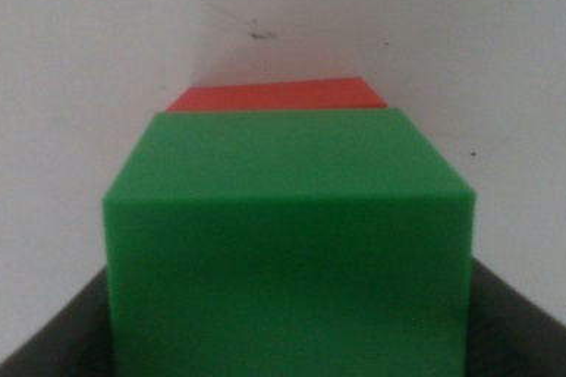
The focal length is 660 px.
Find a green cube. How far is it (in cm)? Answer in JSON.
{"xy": [289, 214], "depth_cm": 9.5}
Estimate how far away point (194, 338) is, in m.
0.10
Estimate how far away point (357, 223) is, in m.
0.10
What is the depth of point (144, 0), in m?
0.18
